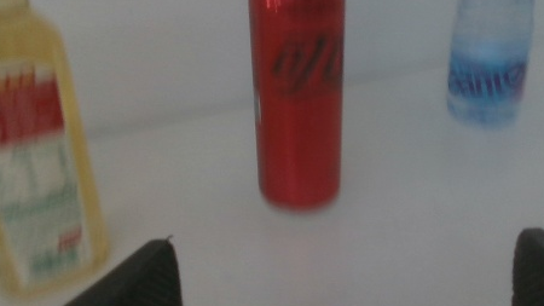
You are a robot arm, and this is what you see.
the can @ (299, 86) left/right of gripper	left
left/right shift for the juice bottle @ (19, 146)	left 5.8 inches
